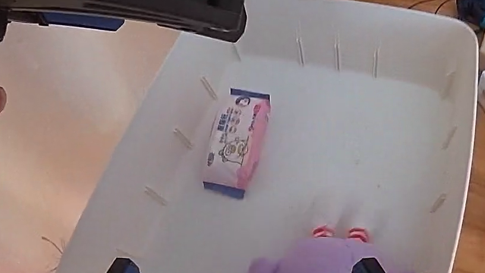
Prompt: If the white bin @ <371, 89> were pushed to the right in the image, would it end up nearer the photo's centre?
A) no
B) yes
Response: A

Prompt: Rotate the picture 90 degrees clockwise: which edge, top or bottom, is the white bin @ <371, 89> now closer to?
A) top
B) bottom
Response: B

